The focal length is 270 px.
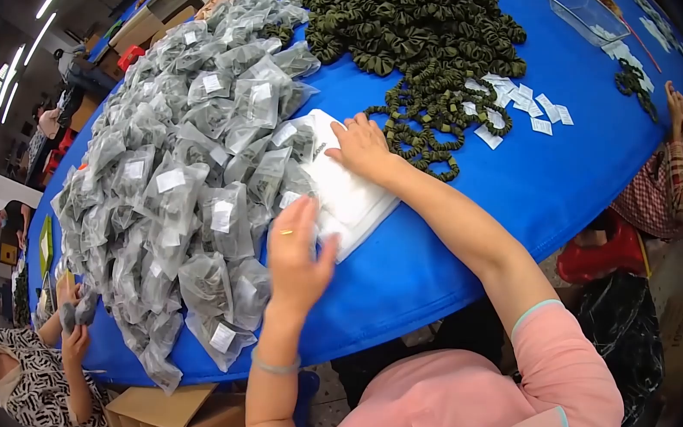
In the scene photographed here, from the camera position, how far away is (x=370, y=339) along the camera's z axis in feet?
1.25

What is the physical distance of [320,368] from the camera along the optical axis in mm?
1069

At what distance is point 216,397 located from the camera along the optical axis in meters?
0.70

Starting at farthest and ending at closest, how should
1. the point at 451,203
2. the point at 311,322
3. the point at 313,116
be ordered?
1. the point at 313,116
2. the point at 311,322
3. the point at 451,203

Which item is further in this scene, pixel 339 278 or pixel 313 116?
pixel 313 116

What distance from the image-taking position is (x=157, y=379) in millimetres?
407

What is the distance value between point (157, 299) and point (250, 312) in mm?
186

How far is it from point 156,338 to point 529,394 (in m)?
0.64

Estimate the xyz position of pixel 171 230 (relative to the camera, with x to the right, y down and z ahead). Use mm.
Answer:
(-269, 28, 358)

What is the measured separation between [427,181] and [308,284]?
0.20 m

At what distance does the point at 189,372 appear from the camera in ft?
1.40

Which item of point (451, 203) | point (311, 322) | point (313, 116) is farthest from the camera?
point (313, 116)

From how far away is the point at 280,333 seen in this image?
0.31m

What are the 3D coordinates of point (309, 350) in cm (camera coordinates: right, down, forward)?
(-5.1, 23.3, 40.4)

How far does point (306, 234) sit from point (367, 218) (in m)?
0.15

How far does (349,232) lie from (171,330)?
1.395ft

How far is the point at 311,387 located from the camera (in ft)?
3.43

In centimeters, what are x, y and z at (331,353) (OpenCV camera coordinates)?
(-1.3, 22.9, 39.2)

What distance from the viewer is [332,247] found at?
32.8cm

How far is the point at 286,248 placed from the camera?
1.002 ft

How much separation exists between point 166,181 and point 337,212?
0.29m
